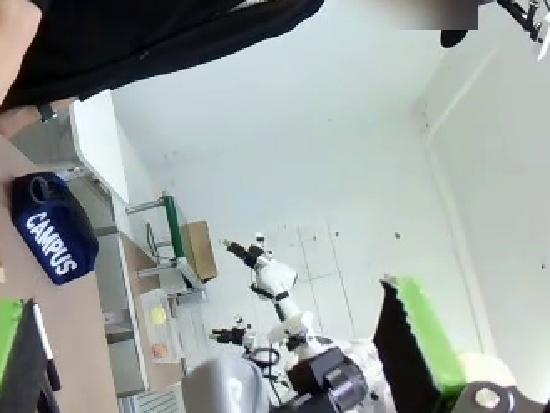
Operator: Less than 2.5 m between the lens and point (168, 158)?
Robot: no
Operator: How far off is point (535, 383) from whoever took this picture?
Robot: 2.85 m
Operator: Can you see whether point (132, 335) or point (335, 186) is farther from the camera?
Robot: point (335, 186)
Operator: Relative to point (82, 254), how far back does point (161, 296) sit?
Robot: 1.47 m
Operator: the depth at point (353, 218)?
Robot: 3.59 m
